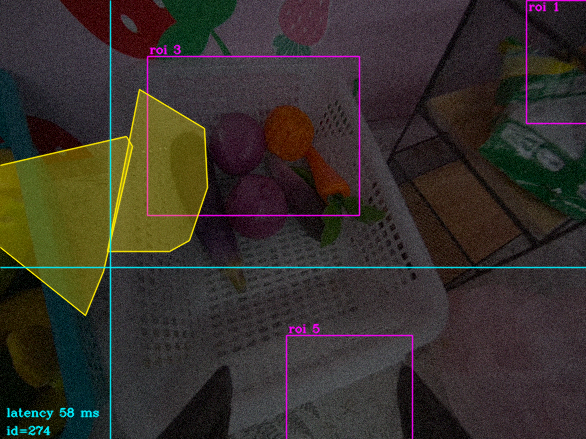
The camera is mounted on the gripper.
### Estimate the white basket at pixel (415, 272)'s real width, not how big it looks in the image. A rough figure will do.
Approximately 270 mm

